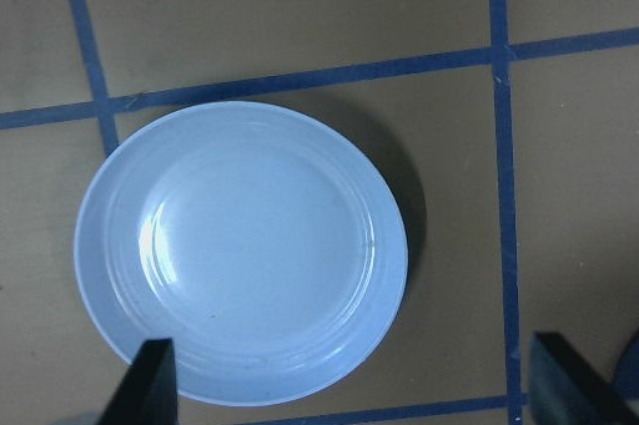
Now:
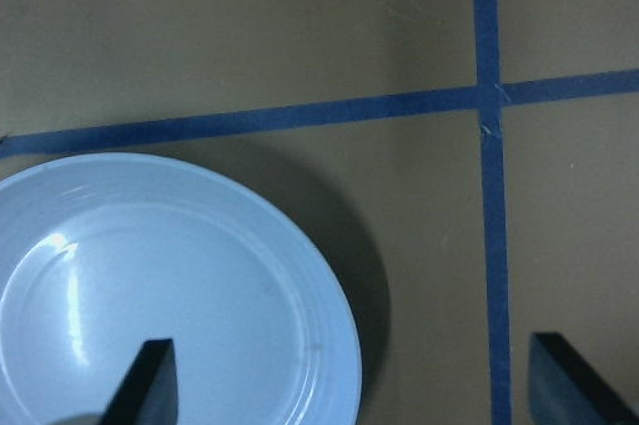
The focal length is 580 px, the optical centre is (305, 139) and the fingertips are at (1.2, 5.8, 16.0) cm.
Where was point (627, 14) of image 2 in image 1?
out of view
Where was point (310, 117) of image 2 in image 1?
[366, 73]
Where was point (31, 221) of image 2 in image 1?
[163, 155]
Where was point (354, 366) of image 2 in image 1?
[402, 255]
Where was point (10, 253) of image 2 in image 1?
[147, 180]
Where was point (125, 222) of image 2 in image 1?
[231, 154]
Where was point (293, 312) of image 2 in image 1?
[354, 218]
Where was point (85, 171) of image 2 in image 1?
[204, 116]
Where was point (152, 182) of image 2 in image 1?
[252, 123]
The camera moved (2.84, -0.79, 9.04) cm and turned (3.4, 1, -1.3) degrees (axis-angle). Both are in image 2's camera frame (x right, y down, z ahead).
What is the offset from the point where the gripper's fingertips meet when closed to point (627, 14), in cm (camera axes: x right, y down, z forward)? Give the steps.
Match in image 1: out of view, so can't triangulate
Depth by eye ≈ 24.3 cm
Right of the camera = (x - centre x) * depth / focal length = (627 - 305) * 24.3 / 580 = 13.5 cm
Down from the camera = (y - centre y) * depth / focal length = (14 - 139) * 24.3 / 580 = -5.2 cm
From the fingertips = (right, down, depth) - fingertips = (13.5, -5.2, 24.3) - (1.2, 5.8, 16.0) = (12.3, -11.0, 8.3) cm
Is that point where the fingertips would close? no
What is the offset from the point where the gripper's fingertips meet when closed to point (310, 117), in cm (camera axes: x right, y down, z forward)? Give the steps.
Match in image 1: (366, 73)
Lens distortion: small
With the camera's turn undone = (366, 73) rotated by (-3.4, -1, 1.3) degrees = (357, 109)
Disparity in x = 357 - 310 = 47 px
Pixels from centre = 357 - 305 = 52 px
Depth = (focal length * move right - pixels from centre * move ahead) / disparity = (580 * 2.84 - 52 * 9.04) / 47 = (1647.2 - 470.08) / 47 = 1177.12 / 47 = 25.0 cm
Right of the camera = (x - centre x) * depth / focal length = (310 - 305) * 25.0 / 580 = 0.2 cm
Down from the camera = (y - centre y) * depth / focal length = (117 - 139) * 25.0 / 580 = -0.9 cm
From the fingertips = (right, down, depth) - fingertips = (0.2, -0.9, 25.0) - (1.2, 5.8, 16.0) = (-1.0, -6.7, 9.0) cm
Is that point where the fingertips would close? no
